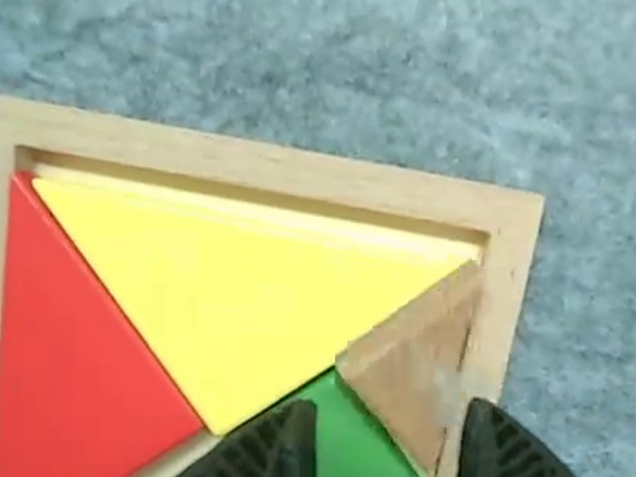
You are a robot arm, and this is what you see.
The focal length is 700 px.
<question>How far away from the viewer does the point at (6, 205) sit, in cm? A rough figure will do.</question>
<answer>16 cm, roughly.</answer>
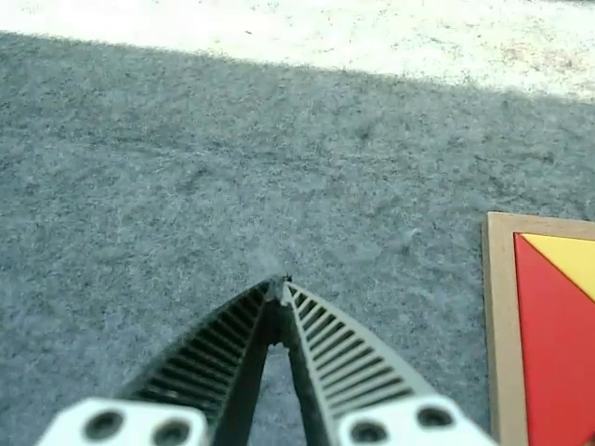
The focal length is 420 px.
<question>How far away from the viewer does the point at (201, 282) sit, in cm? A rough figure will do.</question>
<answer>19 cm, roughly.</answer>
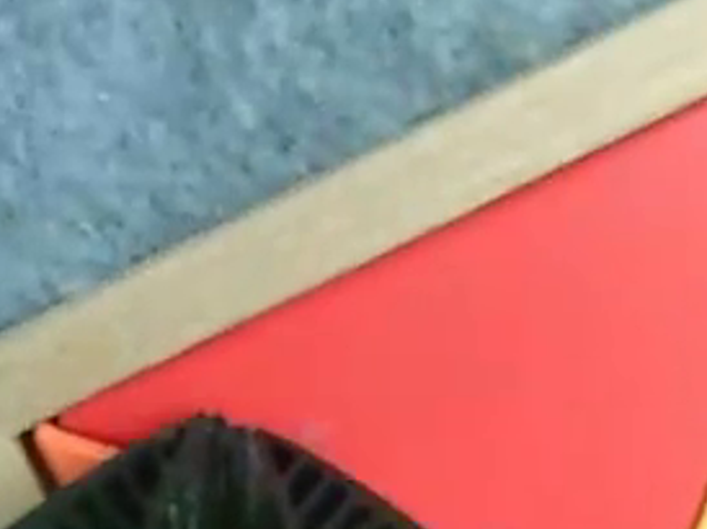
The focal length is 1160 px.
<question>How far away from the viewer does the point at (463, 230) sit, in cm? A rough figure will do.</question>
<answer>12 cm, roughly.</answer>
